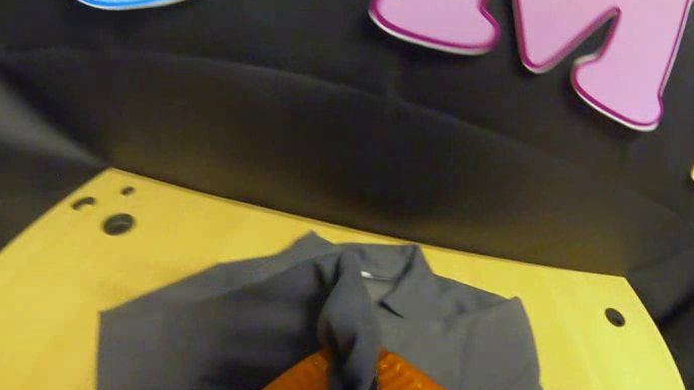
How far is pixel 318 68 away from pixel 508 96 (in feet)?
0.62

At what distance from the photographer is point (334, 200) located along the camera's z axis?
434mm

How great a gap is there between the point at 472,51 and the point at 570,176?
0.21 m

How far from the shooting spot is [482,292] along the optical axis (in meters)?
0.38

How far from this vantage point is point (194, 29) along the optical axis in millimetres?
275

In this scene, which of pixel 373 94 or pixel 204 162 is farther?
pixel 204 162

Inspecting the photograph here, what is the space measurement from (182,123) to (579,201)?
0.53 metres

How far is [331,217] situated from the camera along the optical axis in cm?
46.5

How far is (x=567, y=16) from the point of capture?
0.656ft

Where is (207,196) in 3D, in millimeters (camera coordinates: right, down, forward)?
(-227, 0, 491)

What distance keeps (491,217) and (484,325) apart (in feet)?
0.55

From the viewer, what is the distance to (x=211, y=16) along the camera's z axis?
0.865 ft

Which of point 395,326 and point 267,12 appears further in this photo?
point 395,326

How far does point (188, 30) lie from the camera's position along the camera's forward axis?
27.5 cm

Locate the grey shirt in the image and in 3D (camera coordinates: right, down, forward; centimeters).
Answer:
(194, 340), at (-13.1, 13.9, 22.7)

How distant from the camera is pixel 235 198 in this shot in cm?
47.5

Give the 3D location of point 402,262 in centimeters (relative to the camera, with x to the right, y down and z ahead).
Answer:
(7.5, 10.4, 42.4)

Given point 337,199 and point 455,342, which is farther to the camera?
point 337,199
